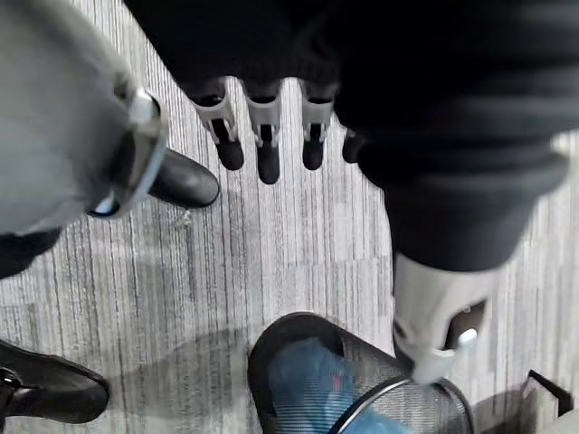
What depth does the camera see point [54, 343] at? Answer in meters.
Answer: ~0.354 m
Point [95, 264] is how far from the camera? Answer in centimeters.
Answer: ~37.3 cm
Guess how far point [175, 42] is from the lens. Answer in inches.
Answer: ~2.5 in
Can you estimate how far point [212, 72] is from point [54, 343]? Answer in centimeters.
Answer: ~45.0 cm
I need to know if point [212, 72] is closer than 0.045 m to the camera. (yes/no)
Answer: no
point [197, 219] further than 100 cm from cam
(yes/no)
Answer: no
